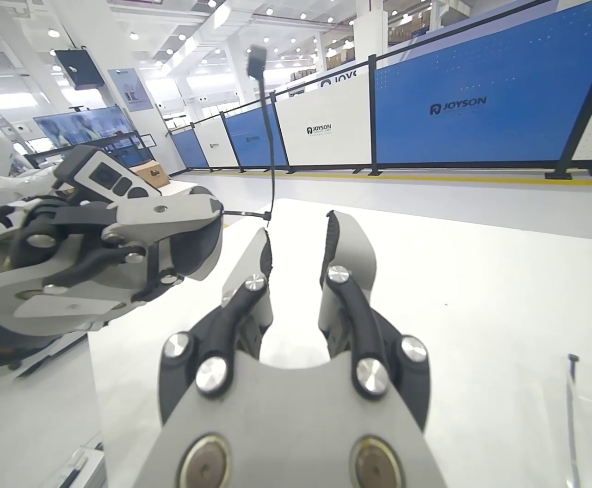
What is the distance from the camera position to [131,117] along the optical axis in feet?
12.70

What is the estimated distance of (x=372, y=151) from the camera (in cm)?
236.0

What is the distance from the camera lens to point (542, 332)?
0.23 meters

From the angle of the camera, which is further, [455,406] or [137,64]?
[137,64]

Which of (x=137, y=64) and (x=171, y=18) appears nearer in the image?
(x=137, y=64)

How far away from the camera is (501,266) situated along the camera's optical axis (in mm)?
301

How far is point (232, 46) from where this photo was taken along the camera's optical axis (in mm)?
4744

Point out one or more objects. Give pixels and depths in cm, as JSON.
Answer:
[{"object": "big screen", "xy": [80, 127], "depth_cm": 346.3}]

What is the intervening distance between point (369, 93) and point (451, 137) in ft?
2.87

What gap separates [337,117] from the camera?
93.50 inches

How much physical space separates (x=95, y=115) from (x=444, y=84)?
16.953 feet

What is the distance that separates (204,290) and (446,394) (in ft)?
1.27

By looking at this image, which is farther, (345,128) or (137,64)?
(137,64)

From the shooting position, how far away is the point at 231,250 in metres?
0.51

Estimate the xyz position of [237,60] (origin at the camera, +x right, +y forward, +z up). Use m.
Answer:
(-1.429, 4.847, 4.086)

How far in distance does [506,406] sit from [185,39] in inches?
281.16

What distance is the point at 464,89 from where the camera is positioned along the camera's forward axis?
65.36 inches

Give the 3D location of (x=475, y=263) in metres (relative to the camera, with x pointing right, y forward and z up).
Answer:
(0.268, 0.316, -0.045)
